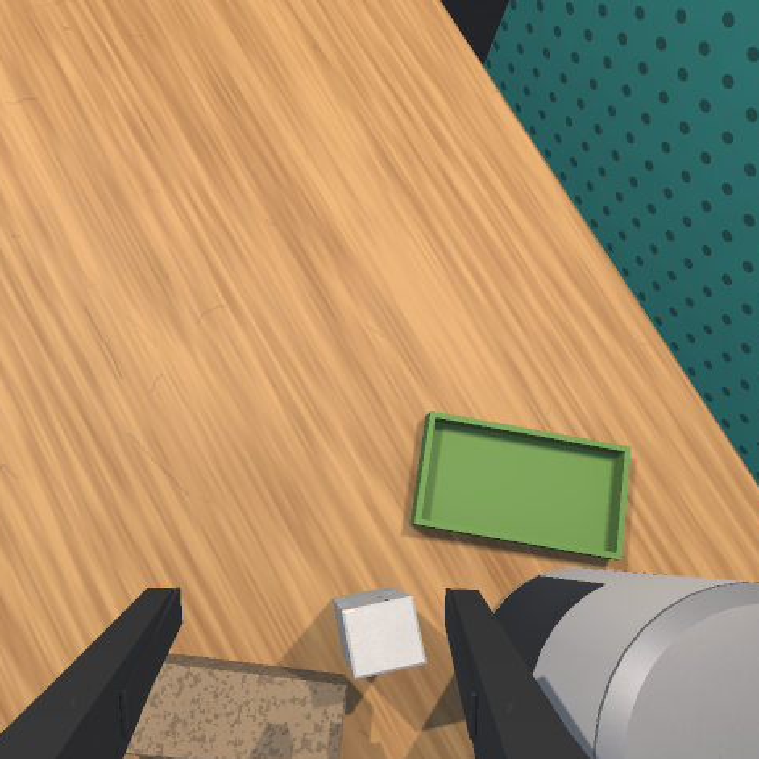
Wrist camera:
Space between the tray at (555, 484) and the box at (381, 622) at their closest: 2.2 centimeters
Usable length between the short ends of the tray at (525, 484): 6.9 centimeters
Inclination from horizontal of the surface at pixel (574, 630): 90 degrees
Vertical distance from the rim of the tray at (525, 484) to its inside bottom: 0.8 centimeters
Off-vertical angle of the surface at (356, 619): 88 degrees
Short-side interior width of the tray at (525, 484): 3.6 centimeters
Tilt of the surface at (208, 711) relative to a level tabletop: 0 degrees
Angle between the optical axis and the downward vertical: 14 degrees
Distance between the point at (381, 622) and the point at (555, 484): 9.5 centimeters
